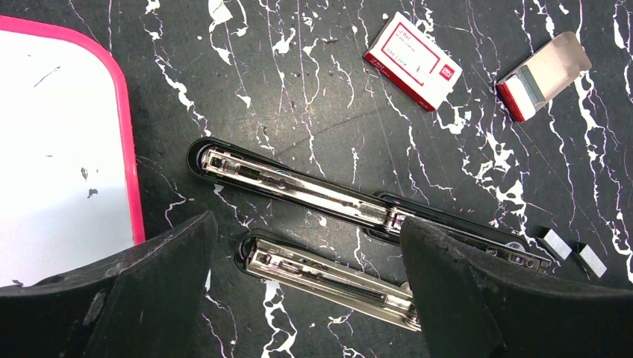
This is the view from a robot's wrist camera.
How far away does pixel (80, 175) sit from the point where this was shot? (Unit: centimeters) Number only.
15.3
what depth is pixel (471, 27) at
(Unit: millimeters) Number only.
258
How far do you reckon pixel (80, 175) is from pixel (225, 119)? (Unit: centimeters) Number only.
9.7
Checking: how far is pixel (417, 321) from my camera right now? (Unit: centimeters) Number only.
23.9
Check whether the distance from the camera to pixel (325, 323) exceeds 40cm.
No.
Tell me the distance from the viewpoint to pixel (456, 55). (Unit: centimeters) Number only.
25.7
